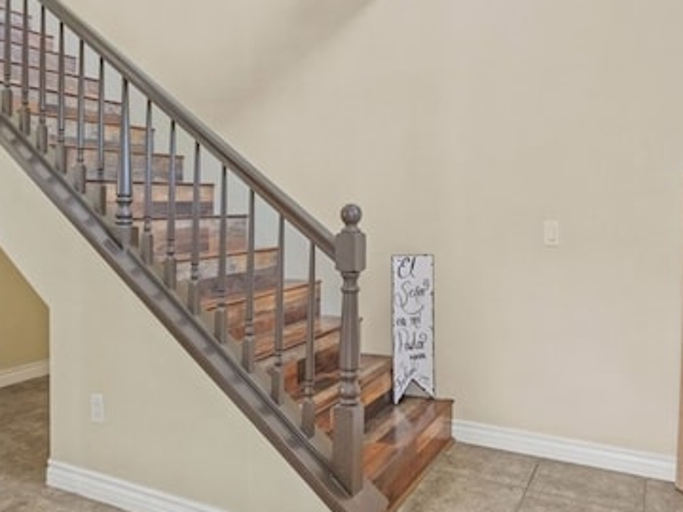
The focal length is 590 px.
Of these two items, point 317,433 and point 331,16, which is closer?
point 317,433

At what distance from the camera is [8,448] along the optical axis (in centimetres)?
335

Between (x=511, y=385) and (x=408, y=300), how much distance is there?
2.26ft

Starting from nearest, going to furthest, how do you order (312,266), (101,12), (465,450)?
1. (312,266)
2. (465,450)
3. (101,12)

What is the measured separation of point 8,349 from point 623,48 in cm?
440

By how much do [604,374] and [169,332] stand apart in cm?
202

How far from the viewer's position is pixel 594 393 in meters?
2.90

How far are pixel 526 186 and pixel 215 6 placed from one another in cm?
233

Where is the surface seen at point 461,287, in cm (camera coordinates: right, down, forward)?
(66, 16, 319)

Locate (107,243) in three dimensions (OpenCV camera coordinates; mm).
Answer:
(-994, -64, 2639)

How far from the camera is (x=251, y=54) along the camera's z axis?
3.71 m

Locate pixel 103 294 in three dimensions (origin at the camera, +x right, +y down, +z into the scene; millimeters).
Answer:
(-1011, 155, 2665)

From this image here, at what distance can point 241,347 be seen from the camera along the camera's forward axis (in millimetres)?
2452

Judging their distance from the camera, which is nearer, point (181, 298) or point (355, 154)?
point (181, 298)

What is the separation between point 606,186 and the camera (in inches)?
109

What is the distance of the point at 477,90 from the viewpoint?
120 inches

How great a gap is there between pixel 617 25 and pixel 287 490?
251cm

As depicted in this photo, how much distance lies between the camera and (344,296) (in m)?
2.15

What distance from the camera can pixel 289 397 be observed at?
8.01 feet

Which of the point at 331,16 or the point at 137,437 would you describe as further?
the point at 331,16

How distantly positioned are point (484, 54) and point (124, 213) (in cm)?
194

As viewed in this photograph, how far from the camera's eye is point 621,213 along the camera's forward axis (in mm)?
2757

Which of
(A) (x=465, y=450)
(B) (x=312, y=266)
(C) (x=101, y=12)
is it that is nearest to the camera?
(B) (x=312, y=266)
